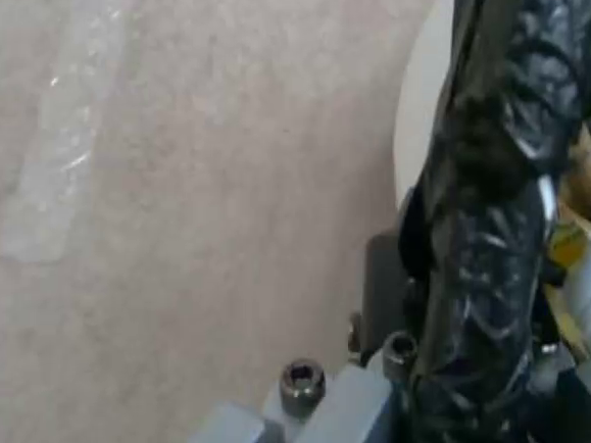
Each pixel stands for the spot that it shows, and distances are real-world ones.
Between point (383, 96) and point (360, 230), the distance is 83 mm.
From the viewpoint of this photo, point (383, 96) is 386 mm away.
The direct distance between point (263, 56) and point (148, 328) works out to 177 mm.
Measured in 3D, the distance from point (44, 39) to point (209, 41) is 132 mm.
